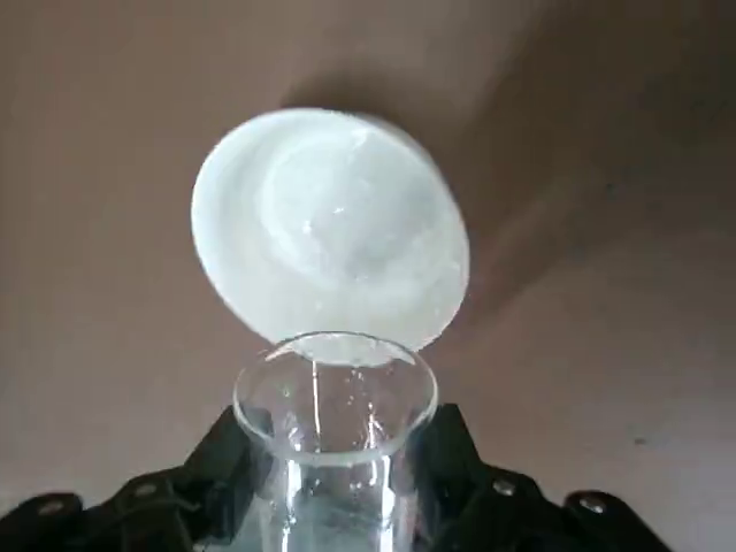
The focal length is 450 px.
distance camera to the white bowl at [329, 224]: 21.8 centimeters.
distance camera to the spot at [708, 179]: 17.3 centimeters.
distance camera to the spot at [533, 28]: 16.0 centimeters.
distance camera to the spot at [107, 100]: 21.9 centimeters.
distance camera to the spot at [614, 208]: 18.8 centimeters.
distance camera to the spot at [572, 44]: 16.0 centimeters.
